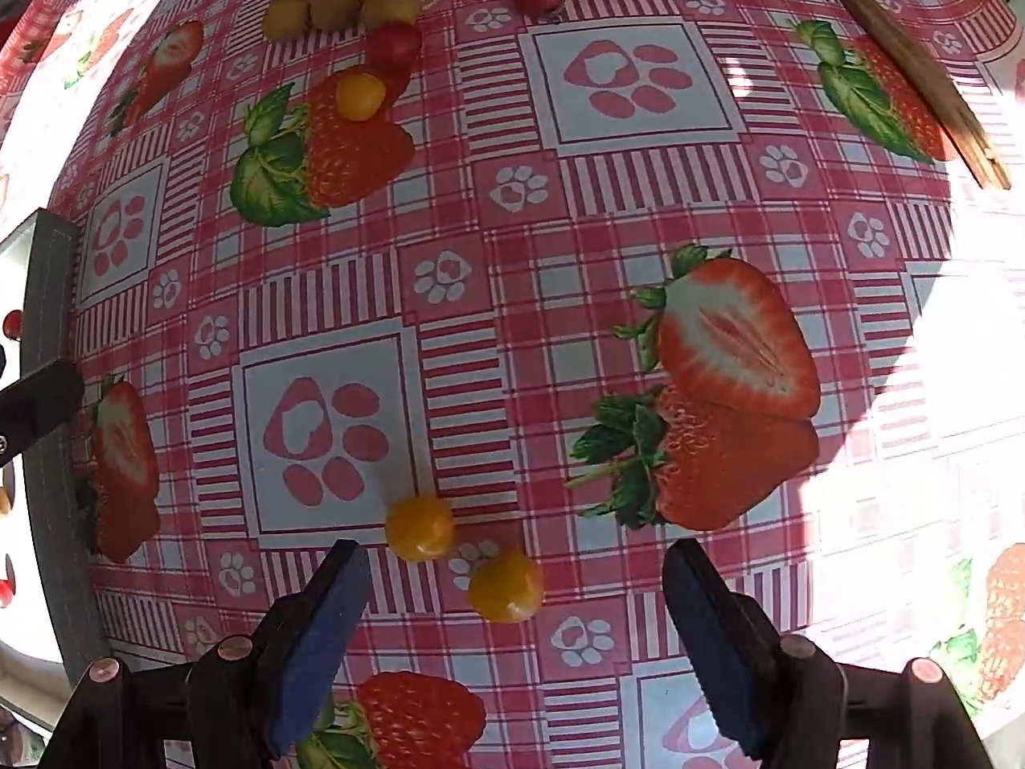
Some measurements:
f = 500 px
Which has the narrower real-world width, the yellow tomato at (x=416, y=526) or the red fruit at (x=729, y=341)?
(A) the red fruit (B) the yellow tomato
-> (B)
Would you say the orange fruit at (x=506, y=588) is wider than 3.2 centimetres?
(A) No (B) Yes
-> (A)
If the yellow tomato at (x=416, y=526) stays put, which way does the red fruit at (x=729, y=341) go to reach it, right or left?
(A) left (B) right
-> (A)
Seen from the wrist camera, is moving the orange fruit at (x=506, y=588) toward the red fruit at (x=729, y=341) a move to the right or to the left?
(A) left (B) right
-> (B)
